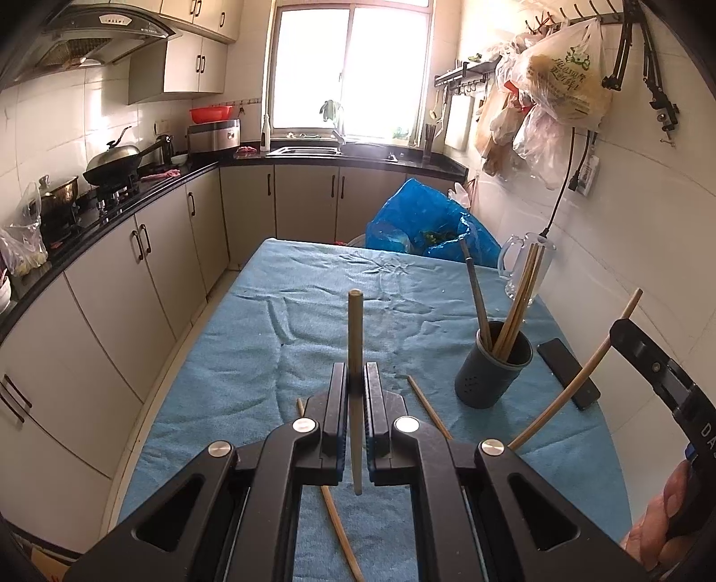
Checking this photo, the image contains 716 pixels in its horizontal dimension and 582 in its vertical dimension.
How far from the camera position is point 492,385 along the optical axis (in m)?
0.306

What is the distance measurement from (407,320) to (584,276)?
51.5cm

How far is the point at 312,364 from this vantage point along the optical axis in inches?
14.89

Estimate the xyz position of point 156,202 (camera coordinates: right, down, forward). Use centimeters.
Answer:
(-83.3, -40.8, 87.6)

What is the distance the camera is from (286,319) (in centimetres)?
44.4

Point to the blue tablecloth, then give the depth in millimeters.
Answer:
(313, 313), 464 millimeters

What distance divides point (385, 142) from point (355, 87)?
49.6 cm

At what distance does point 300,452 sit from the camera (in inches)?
2.80

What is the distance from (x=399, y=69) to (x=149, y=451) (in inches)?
90.39

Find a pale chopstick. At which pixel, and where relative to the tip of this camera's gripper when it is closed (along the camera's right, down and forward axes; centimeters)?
[355, 323], offset (0.0, -2.6, -2.6)

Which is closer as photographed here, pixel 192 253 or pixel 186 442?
pixel 186 442

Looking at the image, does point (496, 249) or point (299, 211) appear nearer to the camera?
point (496, 249)

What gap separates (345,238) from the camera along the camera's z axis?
1.631 m

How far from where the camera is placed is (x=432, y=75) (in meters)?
1.402

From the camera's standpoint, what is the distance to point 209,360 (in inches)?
13.91

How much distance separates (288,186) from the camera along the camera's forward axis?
1444 mm

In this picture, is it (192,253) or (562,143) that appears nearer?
(562,143)

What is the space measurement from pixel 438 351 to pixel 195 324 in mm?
1412

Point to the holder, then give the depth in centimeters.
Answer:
(494, 366), 28.9 centimeters

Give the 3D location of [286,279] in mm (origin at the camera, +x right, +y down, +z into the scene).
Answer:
(-136, -41, 533)
